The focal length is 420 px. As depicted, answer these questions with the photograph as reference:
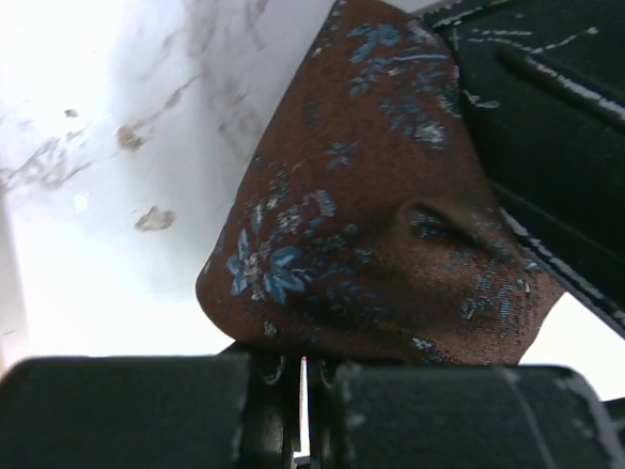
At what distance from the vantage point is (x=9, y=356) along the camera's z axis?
0.13 meters

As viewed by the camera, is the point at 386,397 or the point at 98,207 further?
the point at 98,207

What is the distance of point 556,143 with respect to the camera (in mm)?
66

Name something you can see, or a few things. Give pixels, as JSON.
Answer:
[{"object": "tie", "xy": [368, 241]}]

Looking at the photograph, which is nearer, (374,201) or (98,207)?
(374,201)

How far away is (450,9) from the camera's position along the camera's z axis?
0.236ft

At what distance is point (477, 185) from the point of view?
0.242ft

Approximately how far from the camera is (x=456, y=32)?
0.237 ft

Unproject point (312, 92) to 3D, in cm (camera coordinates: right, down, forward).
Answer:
(0.0, -2.9, 8.4)

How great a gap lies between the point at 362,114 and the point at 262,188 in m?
0.02

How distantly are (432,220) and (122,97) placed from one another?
0.08m

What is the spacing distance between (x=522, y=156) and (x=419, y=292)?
29 mm

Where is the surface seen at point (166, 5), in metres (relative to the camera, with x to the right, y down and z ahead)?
(-0.034, -0.053, 0.095)

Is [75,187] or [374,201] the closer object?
[374,201]

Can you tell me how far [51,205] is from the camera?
11.2cm

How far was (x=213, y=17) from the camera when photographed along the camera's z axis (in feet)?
0.33

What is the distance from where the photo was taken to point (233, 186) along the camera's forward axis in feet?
0.41

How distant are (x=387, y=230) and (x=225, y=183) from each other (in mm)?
64
